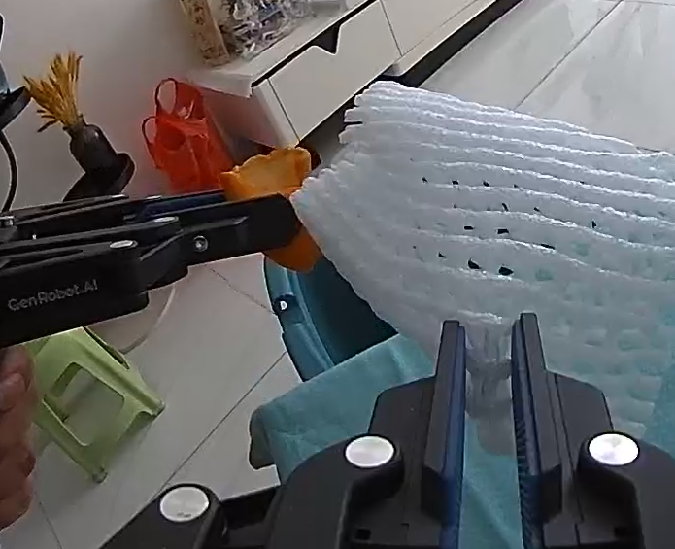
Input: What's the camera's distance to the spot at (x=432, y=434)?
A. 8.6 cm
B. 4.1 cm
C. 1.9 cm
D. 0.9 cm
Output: A
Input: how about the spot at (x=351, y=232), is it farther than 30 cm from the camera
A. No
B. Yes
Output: A
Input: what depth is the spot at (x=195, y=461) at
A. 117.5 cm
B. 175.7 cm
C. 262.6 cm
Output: A
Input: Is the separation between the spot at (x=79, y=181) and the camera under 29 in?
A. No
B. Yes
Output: A
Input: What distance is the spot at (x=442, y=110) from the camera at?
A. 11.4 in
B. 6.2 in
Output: B
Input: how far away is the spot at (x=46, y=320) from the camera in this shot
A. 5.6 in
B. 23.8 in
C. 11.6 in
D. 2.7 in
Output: A
